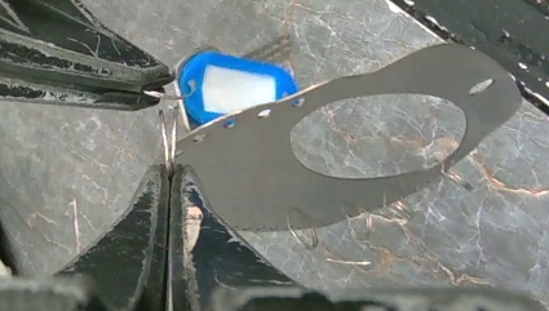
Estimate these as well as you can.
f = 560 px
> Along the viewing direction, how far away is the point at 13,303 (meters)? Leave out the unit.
0.032
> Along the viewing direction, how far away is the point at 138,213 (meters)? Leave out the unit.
0.108
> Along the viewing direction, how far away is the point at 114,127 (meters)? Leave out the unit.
0.569
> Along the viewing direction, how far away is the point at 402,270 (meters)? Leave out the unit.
0.401
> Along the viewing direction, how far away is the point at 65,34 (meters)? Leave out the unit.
0.144
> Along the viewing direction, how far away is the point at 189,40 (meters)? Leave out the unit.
0.509
